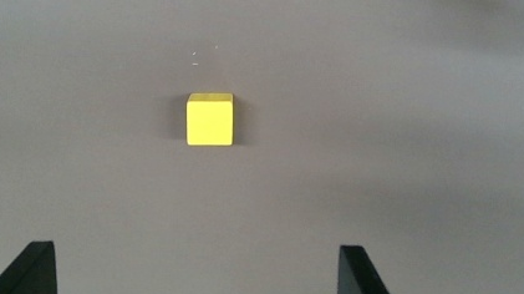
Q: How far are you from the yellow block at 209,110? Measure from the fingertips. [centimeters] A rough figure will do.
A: Distance from the fingertips to the yellow block at 209,110: 35 cm.
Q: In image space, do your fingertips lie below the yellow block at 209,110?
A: Yes.
